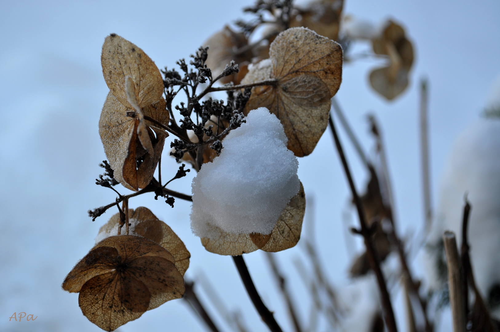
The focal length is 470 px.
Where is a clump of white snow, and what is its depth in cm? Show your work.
Location: (245, 180)
Endpoints: (209, 237), (280, 123)
Apparent span = sqrt((280 - 209)^2 + (237 - 123)^2) = 134 px
Real span ≈ 2.6 cm
Depth = focal length * real span / apparent span = 470 * 2.6 / 134 = 9.1 cm
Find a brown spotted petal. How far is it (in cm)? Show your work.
Location: (298, 85)
Endpoints: (294, 153), (302, 27)
Apparent span = sqrt((302 - 294)^2 + (153 - 27)^2) = 126 px
Real span ≈ 2.8 cm
Depth = focal length * real span / apparent span = 470 * 2.8 / 126 = 10.4 cm
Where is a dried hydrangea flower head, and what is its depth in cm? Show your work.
Location: (132, 113)
Endpoints: (124, 39), (136, 189)
Apparent span = sqrt((136 - 124)^2 + (189 - 39)^2) = 150 px
Real span ≈ 2.9 cm
Depth = focal length * real span / apparent span = 470 * 2.9 / 150 = 9.1 cm
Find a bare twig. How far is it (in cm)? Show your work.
Location: (424, 152)
Endpoints: (421, 80), (427, 233)
Apparent span = sqrt((427 - 421)^2 + (233 - 80)^2) = 153 px
Real span ≈ 8.3 cm
Depth = focal length * real span / apparent span = 470 * 8.3 / 153 = 25.5 cm
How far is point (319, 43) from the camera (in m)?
0.099
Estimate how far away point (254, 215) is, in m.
0.089
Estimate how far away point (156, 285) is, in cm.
9.7
